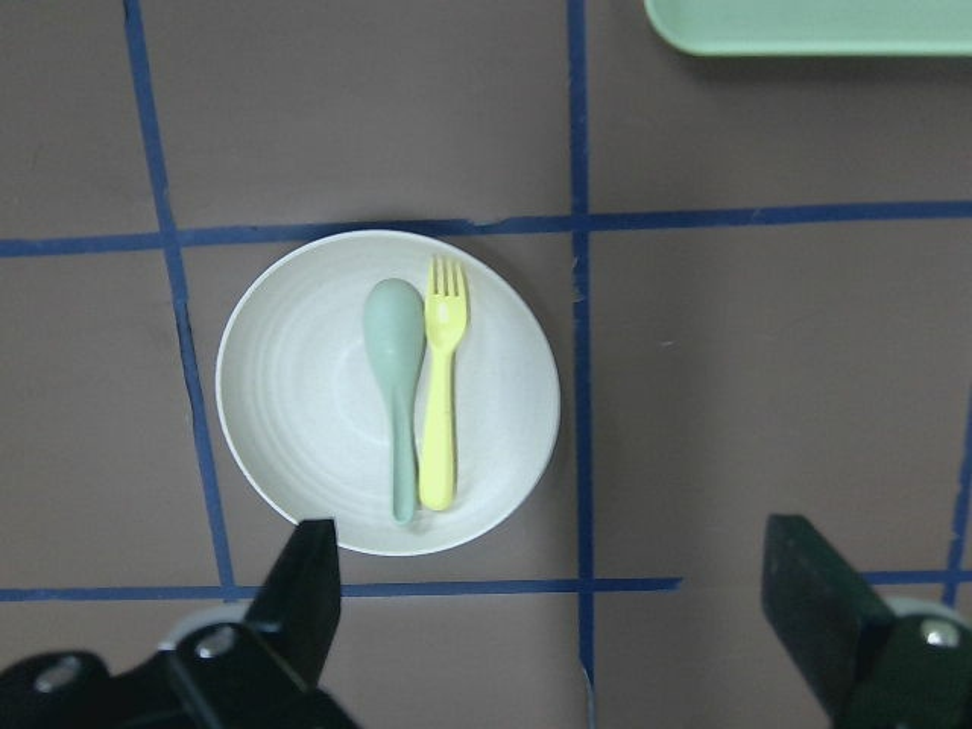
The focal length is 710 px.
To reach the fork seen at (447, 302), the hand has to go left.
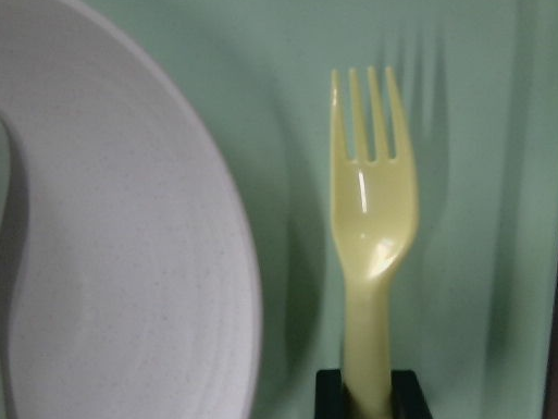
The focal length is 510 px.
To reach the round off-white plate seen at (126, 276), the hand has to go left.
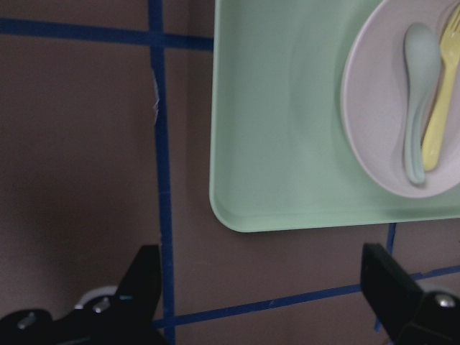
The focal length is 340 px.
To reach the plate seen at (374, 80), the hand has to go right.
